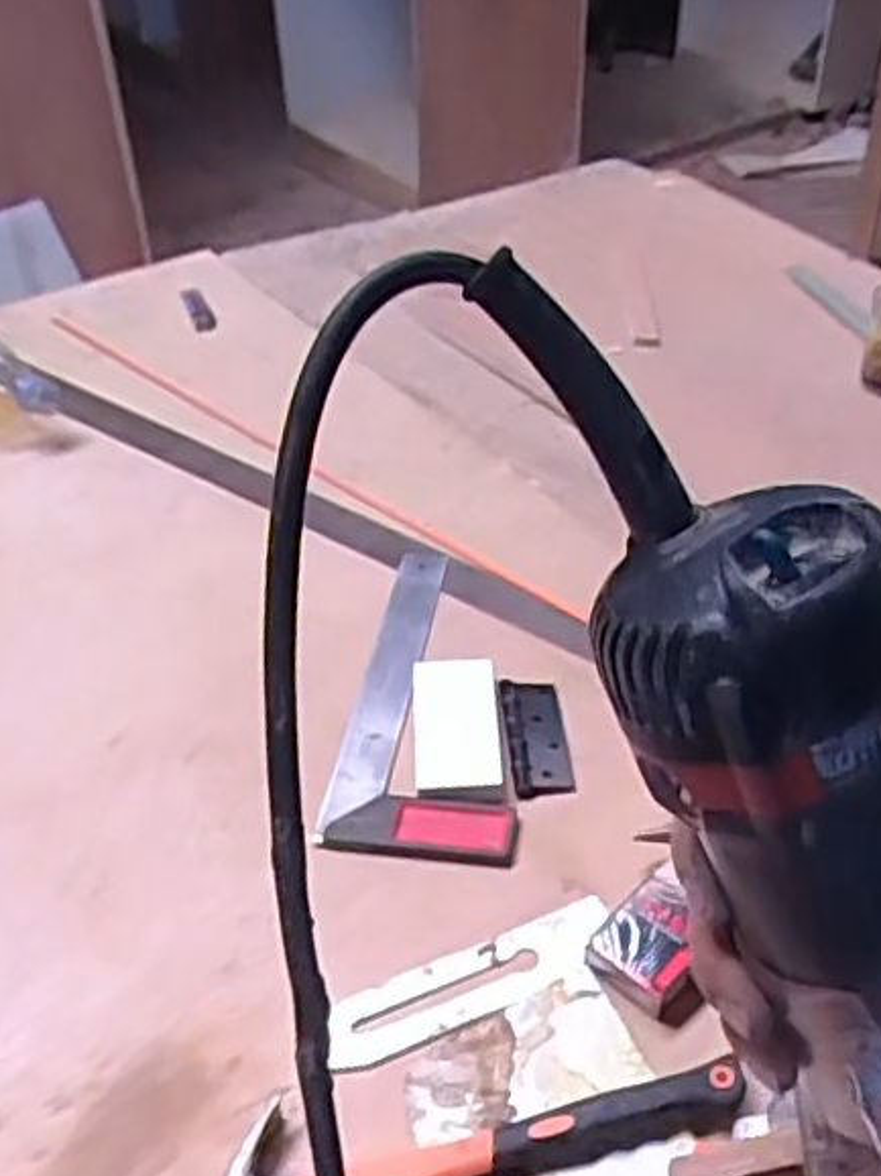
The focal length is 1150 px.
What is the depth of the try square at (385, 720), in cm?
82.9
